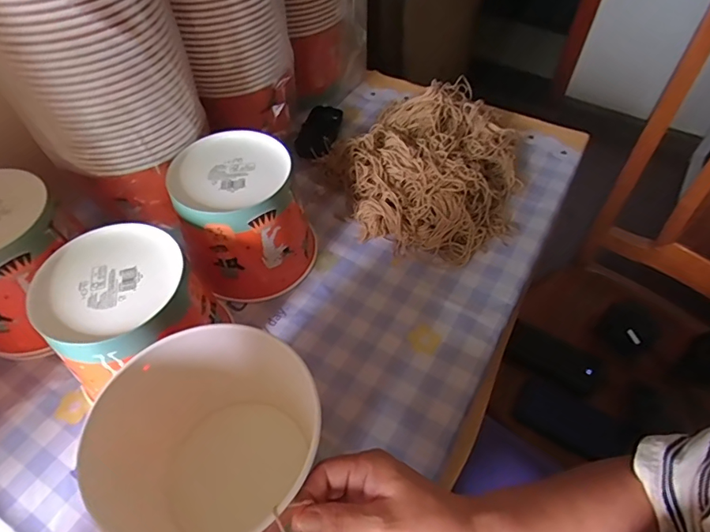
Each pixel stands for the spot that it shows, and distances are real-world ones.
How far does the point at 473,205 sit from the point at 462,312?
14.0 cm

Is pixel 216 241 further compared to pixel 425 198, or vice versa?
pixel 425 198

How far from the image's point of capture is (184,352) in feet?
1.258

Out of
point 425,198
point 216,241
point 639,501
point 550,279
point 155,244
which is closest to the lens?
point 639,501

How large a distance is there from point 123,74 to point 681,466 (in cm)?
55.3

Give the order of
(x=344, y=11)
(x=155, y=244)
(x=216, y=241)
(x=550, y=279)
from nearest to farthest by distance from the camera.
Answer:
(x=155, y=244)
(x=216, y=241)
(x=344, y=11)
(x=550, y=279)

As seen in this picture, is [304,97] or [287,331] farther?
[304,97]

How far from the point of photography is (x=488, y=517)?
316 mm

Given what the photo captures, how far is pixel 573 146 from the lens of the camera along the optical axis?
2.413 ft

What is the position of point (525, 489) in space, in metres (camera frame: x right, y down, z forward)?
(0.129, 0.169, 0.349)

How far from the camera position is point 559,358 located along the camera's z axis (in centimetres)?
79.5

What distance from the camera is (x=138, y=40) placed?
1.377ft

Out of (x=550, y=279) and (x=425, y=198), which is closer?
(x=425, y=198)

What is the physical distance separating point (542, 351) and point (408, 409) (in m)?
0.425

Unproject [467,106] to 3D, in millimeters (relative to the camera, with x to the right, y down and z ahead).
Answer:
(168, -237, 689)

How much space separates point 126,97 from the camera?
440 mm

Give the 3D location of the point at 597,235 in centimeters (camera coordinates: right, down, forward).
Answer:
(48.8, -6.1, 93.4)

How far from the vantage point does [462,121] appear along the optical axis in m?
0.697

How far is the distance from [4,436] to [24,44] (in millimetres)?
369

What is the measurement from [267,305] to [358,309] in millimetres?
109

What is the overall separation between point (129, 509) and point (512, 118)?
73.7 centimetres

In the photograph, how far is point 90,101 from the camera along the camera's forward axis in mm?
431

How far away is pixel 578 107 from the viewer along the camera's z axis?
2177 millimetres
